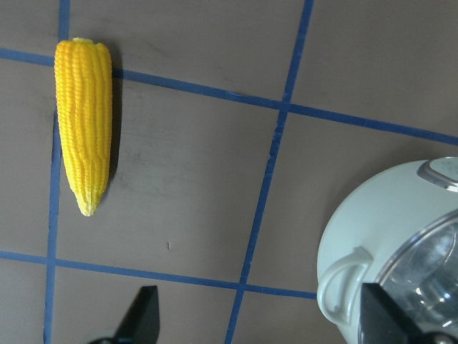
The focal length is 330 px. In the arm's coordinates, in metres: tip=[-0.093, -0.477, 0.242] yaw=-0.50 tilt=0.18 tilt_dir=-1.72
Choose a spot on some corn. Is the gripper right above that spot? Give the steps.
Corn: at (81, 61)
Where the gripper would land: (229, 167)
Gap right in the picture ≈ -0.137 m
Gap up in the picture ≈ 0.117 m
Picture right, in the arm's axes = (cos(yaw), sin(yaw)) = (cos(-0.50), sin(-0.50)) = (0.878, -0.479)
Picture up, in the arm's axes = (-sin(yaw), cos(yaw)) = (0.479, 0.878)
Move = gap right × picture right + gap up × picture up = -0.137 × (0.878, -0.479) + 0.117 × (0.479, 0.878) = (-0.064, 0.168) m
Goal = tip + move = (-0.093, -0.477) + (-0.064, 0.168) = (-0.157, -0.309) m
Length of the move = √((-0.064)² + 0.168²) = 0.180 m
Lined up (within 0.02 m)? 0.180 ≥ 0.02, so no
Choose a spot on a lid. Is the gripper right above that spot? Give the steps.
Lid: at (418, 277)
Where the gripper would land: (229, 167)
Gap right in the picture ≈ 0.228 m
Gap up in the picture ≈ -0.134 m
Picture right, in the arm's axes = (cos(yaw), sin(yaw)) = (cos(-0.50), sin(-0.50)) = (0.878, -0.479)
Picture up, in the arm's axes = (-sin(yaw), cos(yaw)) = (0.479, 0.878)
Move = gap right × picture right + gap up × picture up = 0.228 × (0.878, -0.479) + (-0.134) × (0.479, 0.878) = (0.136, -0.227) m
Goal = tip + move = (-0.093, -0.477) + (0.136, -0.227) = (0.043, -0.704) m
Length of the move = √(0.136² + (-0.227)²) = 0.265 m
Lined up (within 0.02 m)? 0.265 ≥ 0.02, so no
